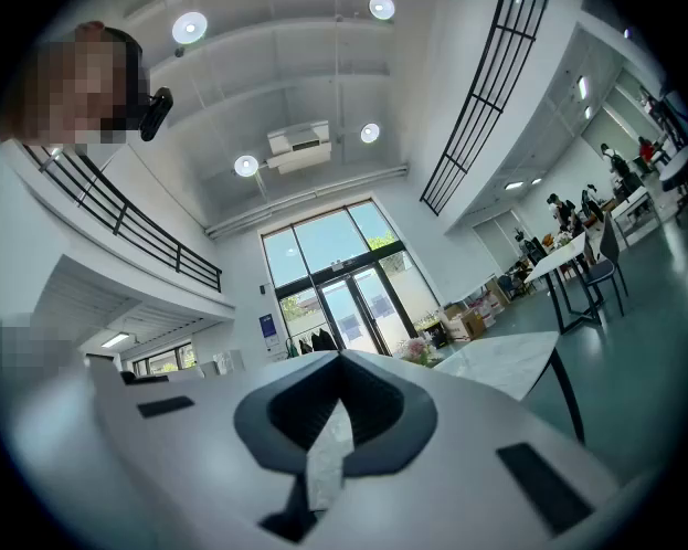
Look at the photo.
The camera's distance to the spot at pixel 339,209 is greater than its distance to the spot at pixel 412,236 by 0.6 m.
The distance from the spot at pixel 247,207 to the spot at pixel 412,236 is 4.7 m.
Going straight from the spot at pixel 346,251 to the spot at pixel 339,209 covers 1.4 m.
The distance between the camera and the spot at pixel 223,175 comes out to 3.4 m.
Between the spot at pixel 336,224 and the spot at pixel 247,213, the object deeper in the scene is the spot at pixel 336,224.
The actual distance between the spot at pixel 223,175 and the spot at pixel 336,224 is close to 3.4 m.
